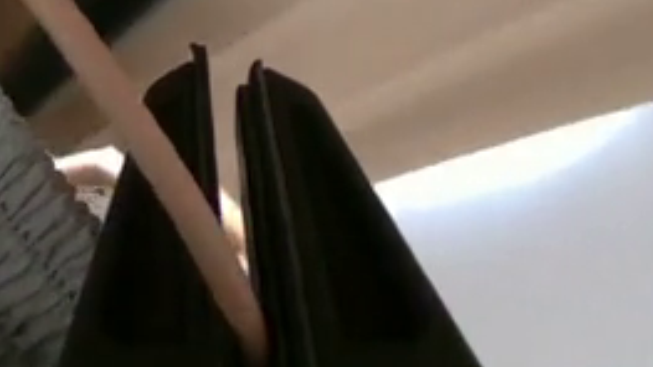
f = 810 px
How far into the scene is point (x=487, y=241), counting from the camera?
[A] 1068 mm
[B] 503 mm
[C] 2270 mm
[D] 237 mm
[A]
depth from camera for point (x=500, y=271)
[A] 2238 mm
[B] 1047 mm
[B]
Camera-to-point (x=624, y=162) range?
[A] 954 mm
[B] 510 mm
[A]
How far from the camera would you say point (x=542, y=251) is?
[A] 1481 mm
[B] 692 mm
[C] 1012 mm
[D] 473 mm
[C]
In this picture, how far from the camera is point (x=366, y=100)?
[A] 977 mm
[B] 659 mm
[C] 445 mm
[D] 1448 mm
[A]
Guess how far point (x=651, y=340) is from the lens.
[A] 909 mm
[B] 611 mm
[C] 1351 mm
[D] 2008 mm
[A]
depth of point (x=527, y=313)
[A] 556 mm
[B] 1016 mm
[B]
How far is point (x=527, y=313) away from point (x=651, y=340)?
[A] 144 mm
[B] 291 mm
[A]
